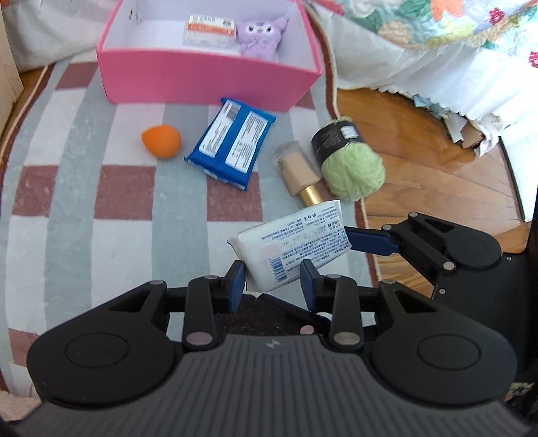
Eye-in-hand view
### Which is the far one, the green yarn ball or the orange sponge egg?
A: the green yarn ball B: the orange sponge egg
A

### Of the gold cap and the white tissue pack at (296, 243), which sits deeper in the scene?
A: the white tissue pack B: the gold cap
B

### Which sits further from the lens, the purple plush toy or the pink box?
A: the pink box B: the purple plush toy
B

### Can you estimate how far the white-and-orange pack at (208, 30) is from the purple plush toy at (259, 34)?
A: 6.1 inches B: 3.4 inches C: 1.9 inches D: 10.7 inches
B

